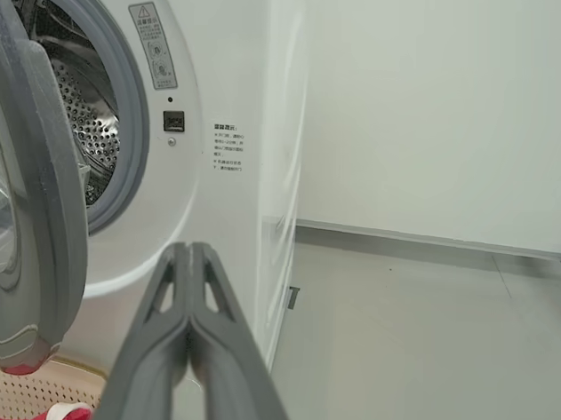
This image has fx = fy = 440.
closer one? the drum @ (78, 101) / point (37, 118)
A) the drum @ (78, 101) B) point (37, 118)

B

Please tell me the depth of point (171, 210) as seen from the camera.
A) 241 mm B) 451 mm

B

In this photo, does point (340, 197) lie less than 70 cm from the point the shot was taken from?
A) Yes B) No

B

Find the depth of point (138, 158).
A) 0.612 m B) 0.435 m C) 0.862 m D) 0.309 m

B

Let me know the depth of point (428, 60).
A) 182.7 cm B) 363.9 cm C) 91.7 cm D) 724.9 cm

C

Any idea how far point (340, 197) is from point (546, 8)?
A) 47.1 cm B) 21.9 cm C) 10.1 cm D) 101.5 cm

A

